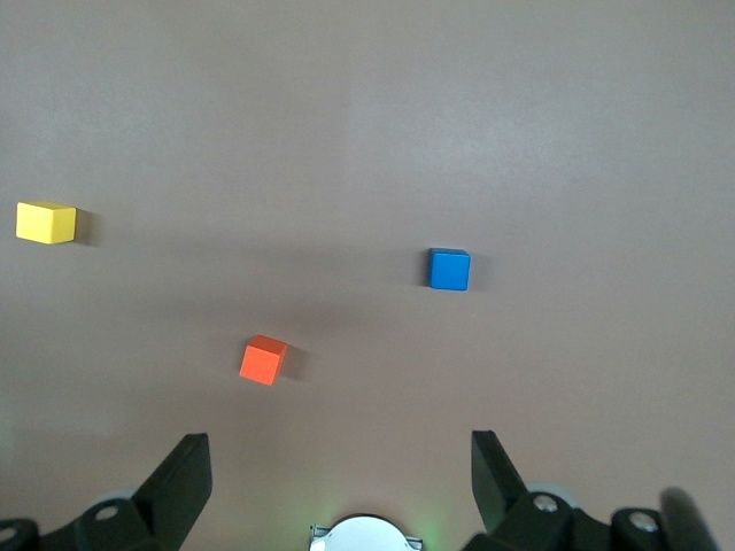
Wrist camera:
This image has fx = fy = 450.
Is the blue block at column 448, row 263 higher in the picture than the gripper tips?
yes

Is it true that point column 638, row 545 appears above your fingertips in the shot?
no

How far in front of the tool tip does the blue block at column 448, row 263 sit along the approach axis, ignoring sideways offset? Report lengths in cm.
~43.2 centimeters

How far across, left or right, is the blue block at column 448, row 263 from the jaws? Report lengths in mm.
118 millimeters to the right

